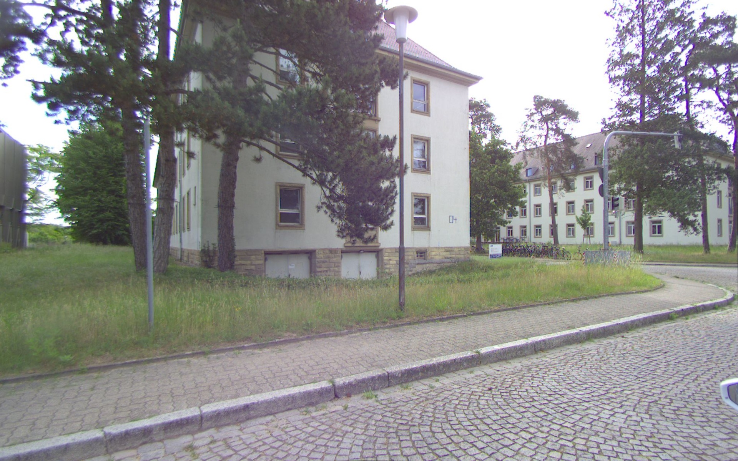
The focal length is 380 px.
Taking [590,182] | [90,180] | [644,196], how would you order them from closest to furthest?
[644,196], [90,180], [590,182]

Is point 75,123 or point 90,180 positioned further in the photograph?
point 90,180

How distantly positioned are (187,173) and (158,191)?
10239 mm

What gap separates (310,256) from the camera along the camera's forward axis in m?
20.0

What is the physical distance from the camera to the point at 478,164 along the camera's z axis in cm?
3809

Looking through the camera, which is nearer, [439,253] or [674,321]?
[674,321]

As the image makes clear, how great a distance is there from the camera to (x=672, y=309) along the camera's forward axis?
320 inches

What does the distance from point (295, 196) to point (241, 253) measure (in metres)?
5.59

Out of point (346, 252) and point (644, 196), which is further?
point (644, 196)

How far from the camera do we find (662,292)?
979 cm

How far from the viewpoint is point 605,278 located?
36.6ft

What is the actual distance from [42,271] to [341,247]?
12.6 m

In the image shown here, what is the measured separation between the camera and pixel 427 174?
78.3 ft

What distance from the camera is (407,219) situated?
75.6 ft

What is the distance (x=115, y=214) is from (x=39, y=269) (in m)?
34.0

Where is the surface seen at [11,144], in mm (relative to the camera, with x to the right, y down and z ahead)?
(-31214, -7410, 32757)

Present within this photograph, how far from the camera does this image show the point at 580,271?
11.5 m

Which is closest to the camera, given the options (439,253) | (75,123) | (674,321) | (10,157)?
(674,321)

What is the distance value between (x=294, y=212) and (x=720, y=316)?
1867 centimetres

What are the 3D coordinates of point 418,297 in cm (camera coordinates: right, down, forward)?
(93, 123, 760)

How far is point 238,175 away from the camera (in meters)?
17.9

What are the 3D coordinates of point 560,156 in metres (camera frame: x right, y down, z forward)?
(26.34, -10.24, 52.64)

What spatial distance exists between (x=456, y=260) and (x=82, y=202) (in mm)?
39834
